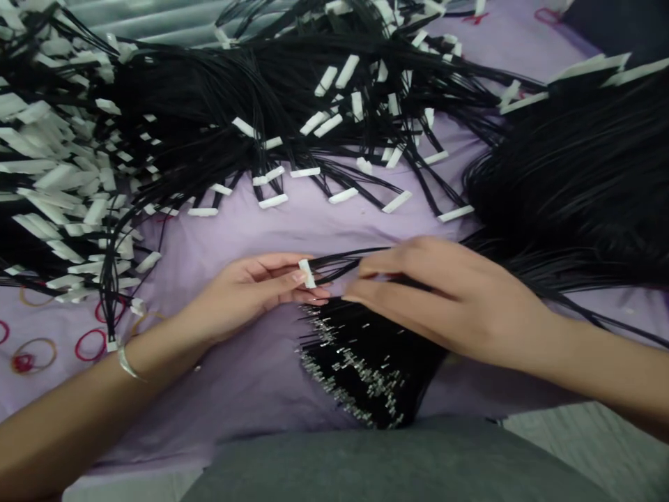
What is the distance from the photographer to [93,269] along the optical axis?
0.462 feet

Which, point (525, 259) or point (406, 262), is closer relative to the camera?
point (406, 262)

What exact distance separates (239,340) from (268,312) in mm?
45

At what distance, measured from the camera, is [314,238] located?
231 mm

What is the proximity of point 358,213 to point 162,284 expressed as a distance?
0.748 feet

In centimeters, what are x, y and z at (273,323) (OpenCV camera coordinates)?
(-5.9, 9.2, 20.2)

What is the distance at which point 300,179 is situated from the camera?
0.809ft

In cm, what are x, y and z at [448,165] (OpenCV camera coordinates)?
(11.7, -12.3, 27.1)

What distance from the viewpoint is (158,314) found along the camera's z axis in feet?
0.612

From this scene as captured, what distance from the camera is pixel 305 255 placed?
195 mm

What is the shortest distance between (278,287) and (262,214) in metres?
0.116

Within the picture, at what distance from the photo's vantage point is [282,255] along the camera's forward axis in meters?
0.190

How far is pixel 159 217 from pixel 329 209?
192 millimetres

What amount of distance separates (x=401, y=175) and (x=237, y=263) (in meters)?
0.218

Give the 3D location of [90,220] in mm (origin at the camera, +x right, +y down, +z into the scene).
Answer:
(-202, -34, 142)

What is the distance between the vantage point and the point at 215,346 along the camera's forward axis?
0.625 ft

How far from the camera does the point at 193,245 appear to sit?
205mm

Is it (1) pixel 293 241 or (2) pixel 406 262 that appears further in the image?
(1) pixel 293 241

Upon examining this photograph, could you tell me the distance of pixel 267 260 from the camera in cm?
18.4

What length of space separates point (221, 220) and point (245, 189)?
0.182 feet
